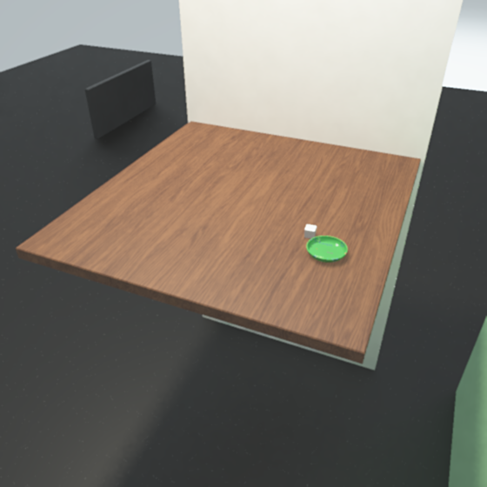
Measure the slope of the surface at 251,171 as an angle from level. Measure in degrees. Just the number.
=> 0
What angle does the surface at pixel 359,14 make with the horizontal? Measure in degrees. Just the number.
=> 90
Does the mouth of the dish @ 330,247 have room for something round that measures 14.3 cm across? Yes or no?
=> No
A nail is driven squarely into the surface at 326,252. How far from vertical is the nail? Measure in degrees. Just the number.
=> 0
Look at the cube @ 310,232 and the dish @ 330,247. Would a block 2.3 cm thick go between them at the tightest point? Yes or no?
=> No
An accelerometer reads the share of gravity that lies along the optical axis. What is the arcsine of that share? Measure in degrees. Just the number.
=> 36
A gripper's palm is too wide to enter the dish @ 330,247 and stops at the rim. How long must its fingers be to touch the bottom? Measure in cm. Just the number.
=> 1.2
